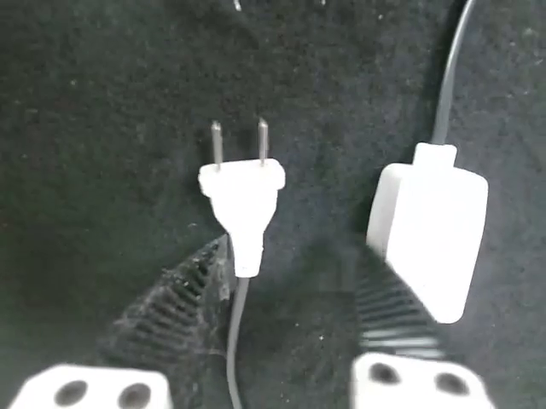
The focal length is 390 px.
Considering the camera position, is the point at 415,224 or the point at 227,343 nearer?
the point at 415,224

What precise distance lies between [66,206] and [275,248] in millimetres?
68

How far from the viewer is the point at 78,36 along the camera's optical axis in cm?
10.5

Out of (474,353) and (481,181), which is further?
(474,353)

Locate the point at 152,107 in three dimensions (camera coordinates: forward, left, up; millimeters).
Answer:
(113, 34, 26)

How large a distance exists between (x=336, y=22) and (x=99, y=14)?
6.4 cm

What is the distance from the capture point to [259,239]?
123mm

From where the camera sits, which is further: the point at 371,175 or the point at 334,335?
the point at 334,335

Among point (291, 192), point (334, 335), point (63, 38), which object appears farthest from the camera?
point (334, 335)

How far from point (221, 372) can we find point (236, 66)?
0.11 m

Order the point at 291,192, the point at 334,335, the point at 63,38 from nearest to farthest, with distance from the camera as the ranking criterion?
the point at 63,38 → the point at 291,192 → the point at 334,335

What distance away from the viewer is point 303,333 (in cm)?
14.7

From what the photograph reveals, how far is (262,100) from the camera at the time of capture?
11.5 centimetres

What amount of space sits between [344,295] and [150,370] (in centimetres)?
8.2

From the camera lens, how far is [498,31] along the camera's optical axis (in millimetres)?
114

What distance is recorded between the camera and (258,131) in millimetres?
118

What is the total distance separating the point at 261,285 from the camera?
0.14m

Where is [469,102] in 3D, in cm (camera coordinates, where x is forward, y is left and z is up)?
(12.1, -6.2, 3.0)

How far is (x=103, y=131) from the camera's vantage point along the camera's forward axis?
0.11 meters

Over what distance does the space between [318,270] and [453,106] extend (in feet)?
0.23

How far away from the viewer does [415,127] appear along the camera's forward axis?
12.2 centimetres

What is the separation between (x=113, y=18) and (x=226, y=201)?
0.06m

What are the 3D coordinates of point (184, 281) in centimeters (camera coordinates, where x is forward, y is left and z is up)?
(10.5, 2.3, -2.2)
